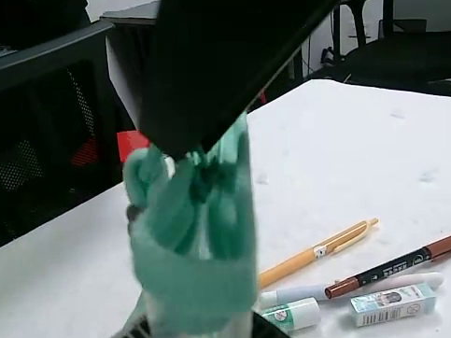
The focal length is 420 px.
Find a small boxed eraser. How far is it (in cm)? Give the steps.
Pixel: (393, 304)
Edge pixels: (352, 313), (436, 295)
Span in the image = √((436 - 352)² + (313 - 295)²) = 86 px
True span ≈ 5.8 cm
Depth = focal length · true span / span in the image = 420 · 5.8 / 86 = 28.3 cm
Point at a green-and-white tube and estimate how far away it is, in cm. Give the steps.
Pixel: (291, 316)
Edge pixels: (288, 304), (295, 330)
Span in the image = √((295 - 288)² + (330 - 304)²) = 27 px
True span ≈ 1.9 cm
Depth = focal length · true span / span in the image = 420 · 1.9 / 27 = 29.6 cm
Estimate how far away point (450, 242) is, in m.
0.330
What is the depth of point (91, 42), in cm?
51.8
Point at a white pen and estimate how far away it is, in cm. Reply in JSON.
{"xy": [314, 292], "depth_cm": 32.1}
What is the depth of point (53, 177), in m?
0.596
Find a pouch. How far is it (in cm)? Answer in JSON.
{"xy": [193, 269], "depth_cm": 9.6}
